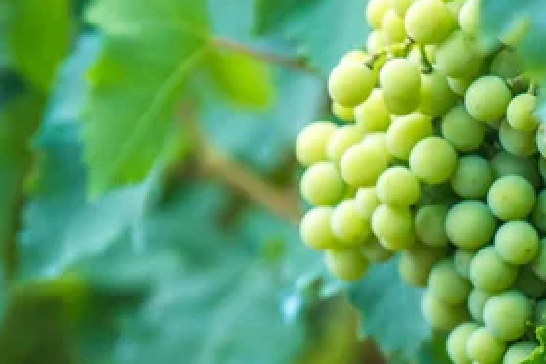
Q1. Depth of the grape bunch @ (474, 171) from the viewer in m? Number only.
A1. 0.565

